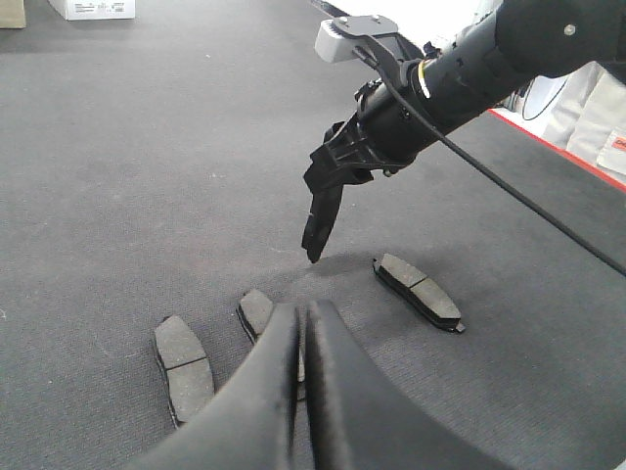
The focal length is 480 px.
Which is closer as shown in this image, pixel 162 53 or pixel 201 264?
pixel 201 264

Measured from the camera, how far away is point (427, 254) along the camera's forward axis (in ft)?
1.827

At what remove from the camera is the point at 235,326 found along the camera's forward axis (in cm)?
42.8

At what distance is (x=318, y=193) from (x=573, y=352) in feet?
0.966

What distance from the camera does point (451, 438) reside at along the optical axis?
66 millimetres

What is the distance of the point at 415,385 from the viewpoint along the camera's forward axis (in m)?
0.413

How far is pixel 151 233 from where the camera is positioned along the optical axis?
0.505 m

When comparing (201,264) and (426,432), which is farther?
(201,264)

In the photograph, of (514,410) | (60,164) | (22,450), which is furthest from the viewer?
(60,164)

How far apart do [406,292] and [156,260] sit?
0.250 meters

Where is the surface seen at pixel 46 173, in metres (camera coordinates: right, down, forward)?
(-0.292, -0.046, 0.557)

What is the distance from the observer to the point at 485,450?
378 mm

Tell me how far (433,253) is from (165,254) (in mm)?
299

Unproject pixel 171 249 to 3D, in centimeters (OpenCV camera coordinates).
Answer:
(-13.3, 3.6, 49.2)

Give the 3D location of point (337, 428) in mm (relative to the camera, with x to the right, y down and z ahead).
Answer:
(5, 30, 68)

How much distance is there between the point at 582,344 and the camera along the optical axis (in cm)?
48.6

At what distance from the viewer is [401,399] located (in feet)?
0.250

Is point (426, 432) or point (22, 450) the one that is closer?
point (426, 432)

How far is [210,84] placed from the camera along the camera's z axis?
2.734 ft

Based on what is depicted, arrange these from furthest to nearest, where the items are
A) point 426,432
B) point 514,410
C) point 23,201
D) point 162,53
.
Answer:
point 162,53 > point 23,201 > point 514,410 > point 426,432

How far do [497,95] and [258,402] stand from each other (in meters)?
0.299

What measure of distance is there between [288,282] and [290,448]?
0.417m

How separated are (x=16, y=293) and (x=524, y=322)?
1.574 ft
